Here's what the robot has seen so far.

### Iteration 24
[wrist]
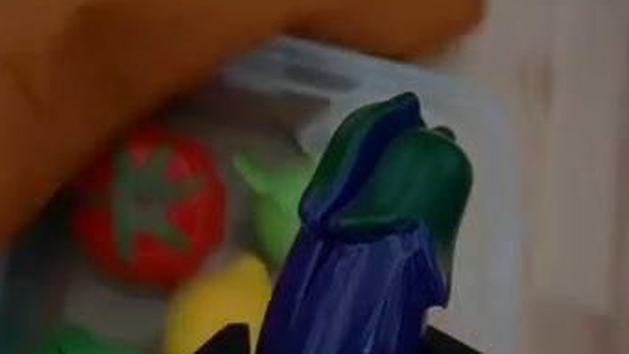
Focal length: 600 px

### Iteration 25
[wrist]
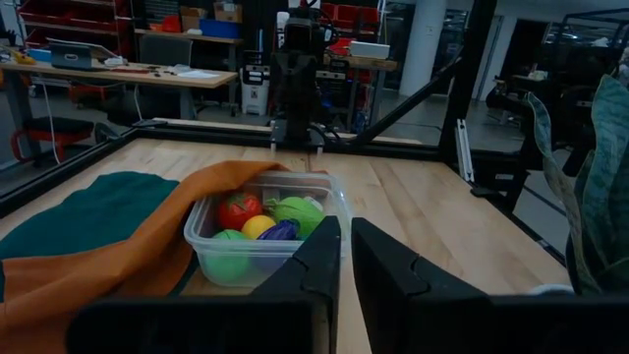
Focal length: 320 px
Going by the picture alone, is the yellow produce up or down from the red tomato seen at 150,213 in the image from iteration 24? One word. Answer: Down.
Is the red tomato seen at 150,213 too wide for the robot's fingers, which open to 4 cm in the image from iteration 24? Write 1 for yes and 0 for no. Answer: 1
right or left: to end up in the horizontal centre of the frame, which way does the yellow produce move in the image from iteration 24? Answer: Right.
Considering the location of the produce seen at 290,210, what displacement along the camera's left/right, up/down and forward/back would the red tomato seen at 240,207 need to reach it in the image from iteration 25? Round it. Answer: Right: 6 cm; down: 0 cm; forward: 1 cm.
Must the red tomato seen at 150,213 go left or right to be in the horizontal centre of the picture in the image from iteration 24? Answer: Right.
